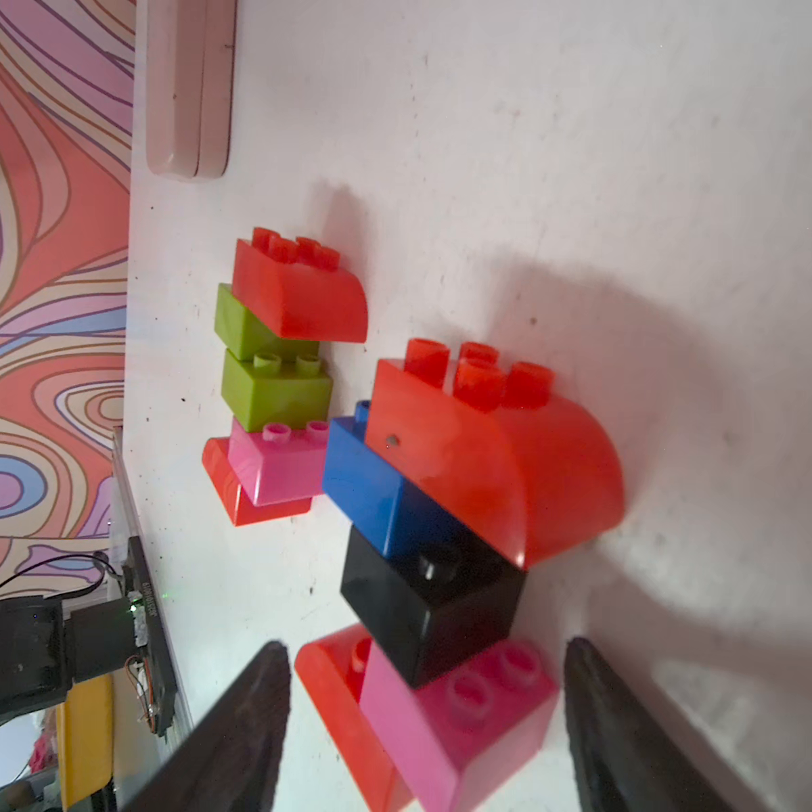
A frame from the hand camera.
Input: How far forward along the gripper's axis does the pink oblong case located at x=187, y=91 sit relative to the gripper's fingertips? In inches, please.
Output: 9.0 inches
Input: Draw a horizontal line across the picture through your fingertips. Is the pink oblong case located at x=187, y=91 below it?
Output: no
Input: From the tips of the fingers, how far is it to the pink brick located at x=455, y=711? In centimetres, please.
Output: 0.9 centimetres
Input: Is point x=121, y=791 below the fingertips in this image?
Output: yes
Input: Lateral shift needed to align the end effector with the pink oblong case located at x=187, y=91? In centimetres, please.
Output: 13.4 centimetres to the left
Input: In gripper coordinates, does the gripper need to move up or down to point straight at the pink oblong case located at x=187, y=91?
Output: up
